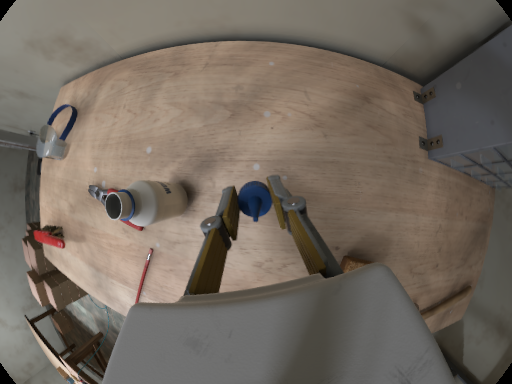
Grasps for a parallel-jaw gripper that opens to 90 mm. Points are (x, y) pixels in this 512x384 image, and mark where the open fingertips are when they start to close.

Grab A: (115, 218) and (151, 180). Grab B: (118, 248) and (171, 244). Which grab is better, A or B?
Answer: A

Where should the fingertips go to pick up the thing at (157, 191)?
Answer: [[126, 177], [143, 227]]

